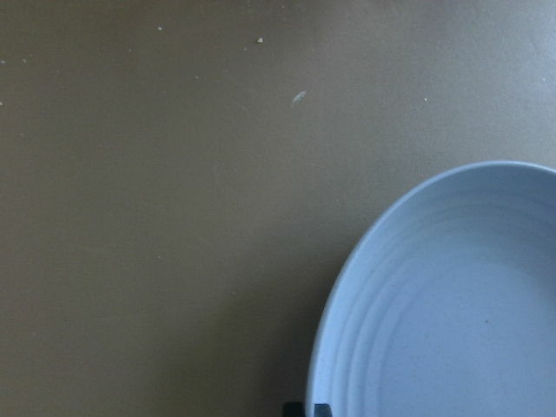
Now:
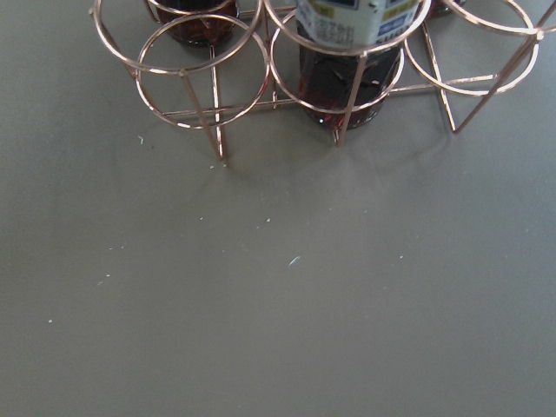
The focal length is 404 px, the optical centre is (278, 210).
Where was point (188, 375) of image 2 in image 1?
[160, 254]
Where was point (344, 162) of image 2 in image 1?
out of view
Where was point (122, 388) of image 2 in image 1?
[45, 282]
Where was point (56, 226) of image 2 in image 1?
out of view
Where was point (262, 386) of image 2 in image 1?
[274, 261]
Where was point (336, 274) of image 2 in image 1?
[356, 115]
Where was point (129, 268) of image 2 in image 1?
[40, 93]
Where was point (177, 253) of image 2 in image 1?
[125, 75]
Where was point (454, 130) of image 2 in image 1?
out of view
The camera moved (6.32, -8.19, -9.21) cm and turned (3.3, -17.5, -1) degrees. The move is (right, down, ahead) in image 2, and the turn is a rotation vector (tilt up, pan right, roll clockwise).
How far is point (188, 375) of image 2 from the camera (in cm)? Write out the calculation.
Same point in image 1: (160, 254)
Lens distortion: small
Corrected for the turn = (160, 254) rotated by (-3.3, 17.5, 1) degrees = (285, 275)
Disparity in y = 275 − 375 = -100 px
Pixels from centre = 275 − 210 = 65 px
Depth = (focal length × move down − pixels from centre × move ahead) ÷ disparity = (404 × (-8.19) − 65 × (-9.21)) ÷ (-100) = (-3308.76 − (-598.65)) ÷ (-100) = -2710.11 ÷ (-100) = 27.1 cm
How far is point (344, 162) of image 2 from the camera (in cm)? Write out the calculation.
Same point in image 1: out of view, so can't triangulate
Depth by eye ≈ 30.6 cm
